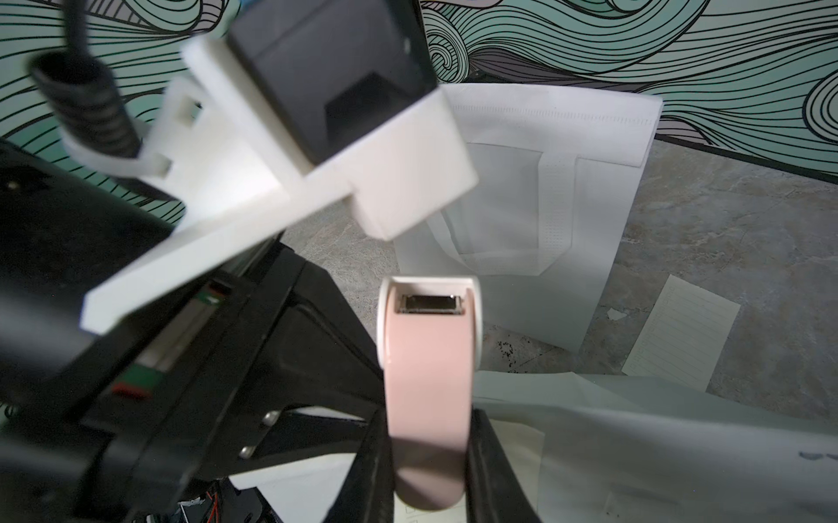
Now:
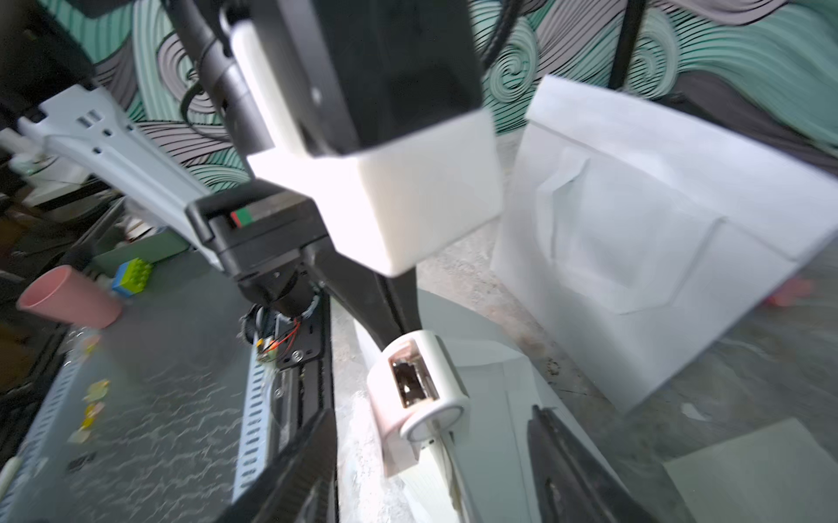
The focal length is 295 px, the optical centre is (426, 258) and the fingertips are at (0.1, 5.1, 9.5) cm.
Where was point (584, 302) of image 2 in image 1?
[505, 280]
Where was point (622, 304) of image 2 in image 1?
[538, 266]
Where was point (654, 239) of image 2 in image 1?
[537, 197]
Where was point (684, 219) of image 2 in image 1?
[550, 170]
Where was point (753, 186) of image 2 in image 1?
[586, 121]
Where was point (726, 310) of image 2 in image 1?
[613, 227]
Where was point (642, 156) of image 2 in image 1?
[491, 131]
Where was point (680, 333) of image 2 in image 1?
[590, 262]
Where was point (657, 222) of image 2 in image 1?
[530, 183]
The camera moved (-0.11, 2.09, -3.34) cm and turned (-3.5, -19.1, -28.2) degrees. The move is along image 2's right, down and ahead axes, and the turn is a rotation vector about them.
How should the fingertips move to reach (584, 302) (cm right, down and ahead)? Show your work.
Match in image 1: (505, 280)
Lens distortion: small, but non-square pixels can throw off triangulation
Depth by eye: about 29.8 cm
Right of the camera: about 15.9 cm
Down from the camera: about 4.1 cm
From the fingertips = (right, down, depth) - fingertips = (15.9, 4.1, 29.8) - (0.1, 5.1, 9.5) = (15.8, -1.0, 20.3) cm
Would the fingertips close on that exact spot? no
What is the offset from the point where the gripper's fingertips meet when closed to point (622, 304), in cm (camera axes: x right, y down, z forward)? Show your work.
Match in image 1: (538, 266)
Lens distortion: small
Corrected for the turn = (538, 266) rotated by (3.5, 19.1, 28.2) degrees = (649, 338)
Shift in y = 338 - 304 = 34 px
Pixels from centre = 338 - 258 = 80 px
Depth = (focal length * move down - pixels from centre * move ahead) / shift = (295 * 2.09 - 80 * (-3.34)) / 34 = (616.55 - (-267.2)) / 34 = 883.75 / 34 = 26.0 cm
Right of the camera: about 17.2 cm
Down from the camera: about 3.8 cm
From the fingertips = (right, down, depth) - fingertips = (17.2, 3.8, 26.0) - (0.1, 5.1, 9.5) = (17.1, -1.3, 16.5) cm
Would the fingertips close on that exact spot? no
